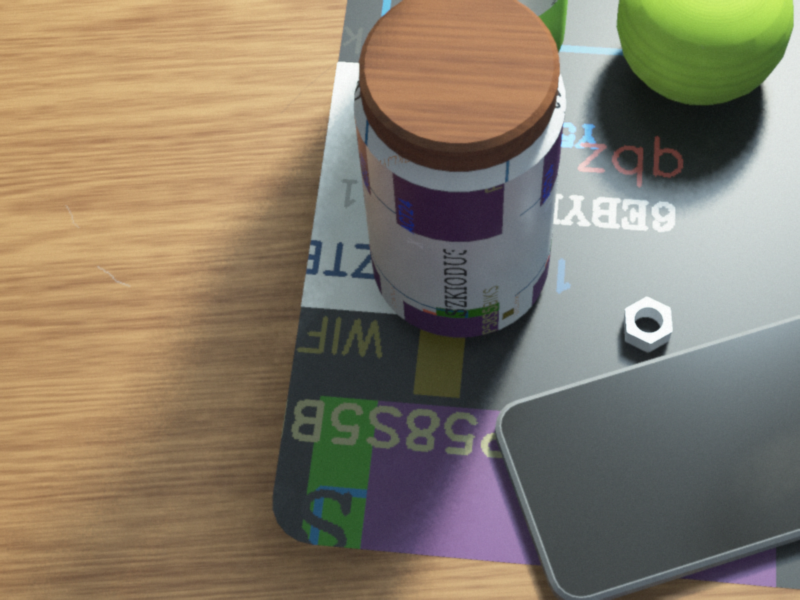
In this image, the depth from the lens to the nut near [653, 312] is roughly 56.2 centimetres.
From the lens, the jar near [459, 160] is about 45.6 centimetres away.
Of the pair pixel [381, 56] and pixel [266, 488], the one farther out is pixel [266, 488].
